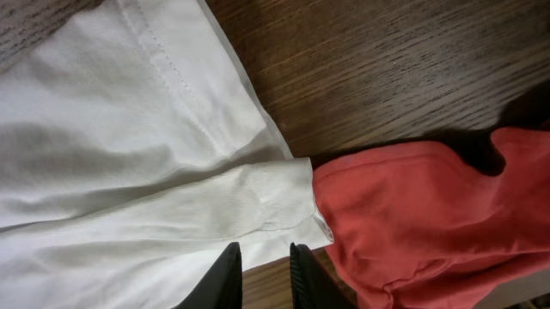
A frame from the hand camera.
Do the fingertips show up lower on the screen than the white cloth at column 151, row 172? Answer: Yes.
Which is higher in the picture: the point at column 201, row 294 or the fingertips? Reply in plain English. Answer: In the picture, the fingertips appear higher than the point at column 201, row 294.
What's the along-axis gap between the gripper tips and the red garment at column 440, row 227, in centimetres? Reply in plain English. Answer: Looking down the gripper's axis, the fingertips are behind the red garment at column 440, row 227 by 7.9cm.
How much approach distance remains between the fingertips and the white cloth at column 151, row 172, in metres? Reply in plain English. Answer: Depth-wise, along the approach, the white cloth at column 151, row 172 lies in front of the fingers by 0.039m.
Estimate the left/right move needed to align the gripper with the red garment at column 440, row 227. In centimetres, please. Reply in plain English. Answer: The left-right offset of the red garment at column 440, row 227 with respect to the end effector is 11.3cm right.
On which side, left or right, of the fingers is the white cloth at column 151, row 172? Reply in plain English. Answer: Compared with the jaws, the white cloth at column 151, row 172 is off to the left.
